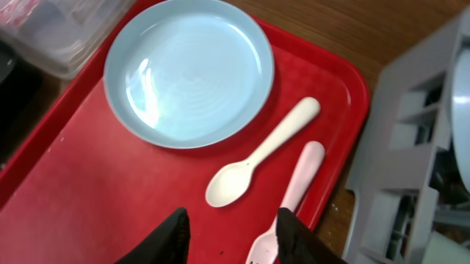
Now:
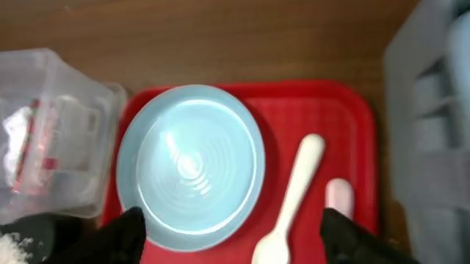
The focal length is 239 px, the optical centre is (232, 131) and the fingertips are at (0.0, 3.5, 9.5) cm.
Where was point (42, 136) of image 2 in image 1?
out of view
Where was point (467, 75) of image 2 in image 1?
[457, 95]
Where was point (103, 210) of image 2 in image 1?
[77, 77]
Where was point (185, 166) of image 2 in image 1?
[185, 76]
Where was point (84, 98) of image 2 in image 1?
out of view
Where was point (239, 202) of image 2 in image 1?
[221, 126]
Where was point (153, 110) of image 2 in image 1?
[175, 9]
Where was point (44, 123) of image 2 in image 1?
out of view
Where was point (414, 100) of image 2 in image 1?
[398, 107]
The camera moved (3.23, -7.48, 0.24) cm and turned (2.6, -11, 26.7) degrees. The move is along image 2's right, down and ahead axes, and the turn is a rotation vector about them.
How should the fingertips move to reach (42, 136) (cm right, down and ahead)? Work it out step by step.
In image 1: out of view, so can't triangulate
Depth by eye ≈ 23.5 cm
Right of the camera ≈ -18.9 cm
Down from the camera ≈ 0.5 cm
From the fingertips = (right, down, depth) - fingertips = (-18.9, 0.5, 23.5) - (0.0, 3.5, 9.5) = (-18.9, -3.0, 14.0) cm
If I closed now, would that point be between the fingertips? no
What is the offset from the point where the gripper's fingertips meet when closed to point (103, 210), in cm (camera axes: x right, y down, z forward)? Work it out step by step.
In image 1: (77, 77)
Lens distortion: small
With the camera's turn undone = (77, 77) rotated by (-2.6, 11, -26.7) degrees = (130, 150)
Shift in y = 150 - 210 = -60 px
Pixels from centre = 150 - 131 = 19 px
Depth = (focal length · move down - pixels from centre · move ahead) / shift = (239 · (-7.48) - 19 · 0.24) / (-60) = (-1787.72 - 4.56) / (-60) = -1792.28 / (-60) = 29.9 cm
Right of the camera ≈ -16.3 cm
Down from the camera ≈ 10.0 cm
From the fingertips = (right, down, depth) - fingertips = (-16.3, 10.0, 29.9) - (0.0, 3.5, 9.5) = (-16.3, 6.5, 20.4) cm
If I closed now, would that point be between the fingertips? no
